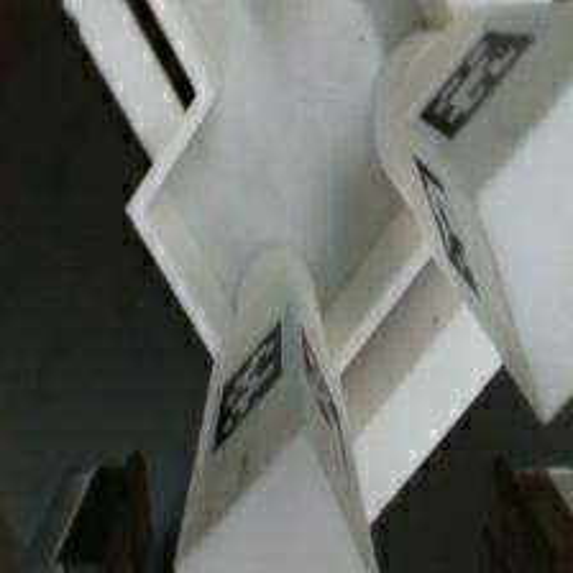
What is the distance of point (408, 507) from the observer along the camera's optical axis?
188 millimetres

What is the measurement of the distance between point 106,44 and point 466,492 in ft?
0.593

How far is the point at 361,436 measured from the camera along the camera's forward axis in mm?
147

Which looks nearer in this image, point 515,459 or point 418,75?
point 418,75

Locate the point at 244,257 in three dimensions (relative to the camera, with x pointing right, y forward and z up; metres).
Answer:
(-0.018, 0.159, 0.005)

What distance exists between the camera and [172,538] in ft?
0.606

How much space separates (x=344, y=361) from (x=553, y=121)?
0.085 meters

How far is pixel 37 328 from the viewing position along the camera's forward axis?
0.162m

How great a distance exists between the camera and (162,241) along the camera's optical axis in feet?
0.427

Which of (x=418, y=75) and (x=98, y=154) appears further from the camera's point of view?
(x=98, y=154)

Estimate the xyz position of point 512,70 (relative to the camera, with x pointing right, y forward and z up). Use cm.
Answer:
(4.5, 8.2, 2.4)

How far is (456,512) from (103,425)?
0.160 meters

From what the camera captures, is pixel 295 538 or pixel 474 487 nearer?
pixel 295 538

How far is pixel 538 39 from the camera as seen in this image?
0.264 ft

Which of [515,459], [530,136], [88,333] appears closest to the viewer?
[530,136]

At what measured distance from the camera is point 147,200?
0.419 feet

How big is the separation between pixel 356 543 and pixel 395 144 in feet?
0.232

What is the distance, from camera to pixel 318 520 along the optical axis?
0.259 ft

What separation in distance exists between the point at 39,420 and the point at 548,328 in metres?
0.182

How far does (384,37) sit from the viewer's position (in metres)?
0.146

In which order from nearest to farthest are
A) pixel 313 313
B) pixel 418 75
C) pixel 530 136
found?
pixel 530 136 < pixel 418 75 < pixel 313 313

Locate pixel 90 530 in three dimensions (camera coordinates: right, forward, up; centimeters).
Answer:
(-3.4, 7.0, -2.4)

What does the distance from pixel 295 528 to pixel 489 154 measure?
2.09 inches
